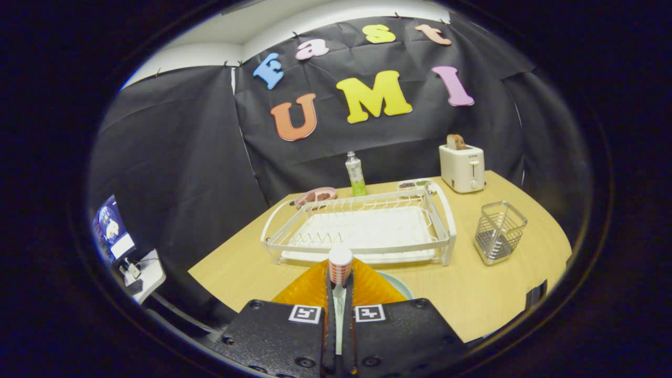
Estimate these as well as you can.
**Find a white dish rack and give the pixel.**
(x=362, y=229)

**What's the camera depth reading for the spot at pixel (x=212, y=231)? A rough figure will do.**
772 millimeters

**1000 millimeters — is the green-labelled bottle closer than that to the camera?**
yes

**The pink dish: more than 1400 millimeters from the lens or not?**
no

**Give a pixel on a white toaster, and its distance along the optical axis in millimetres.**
(x=462, y=166), 473 millimeters

